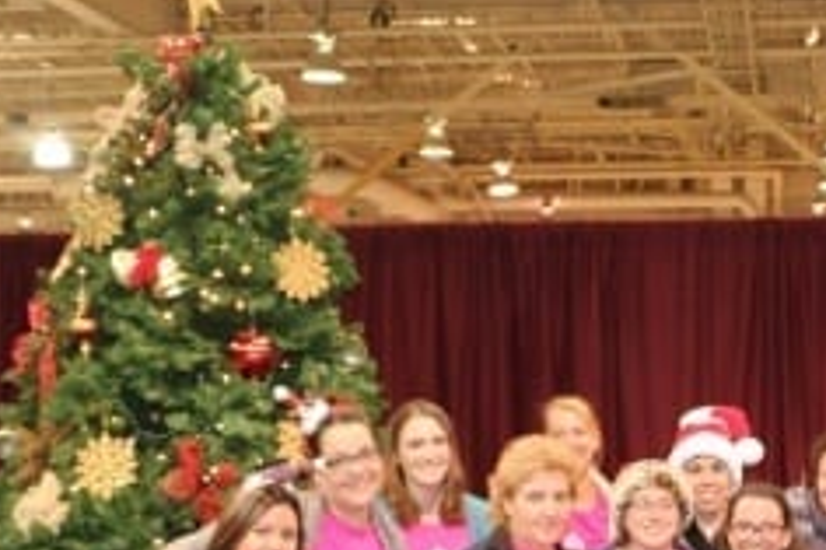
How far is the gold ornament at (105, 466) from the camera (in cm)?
459.0
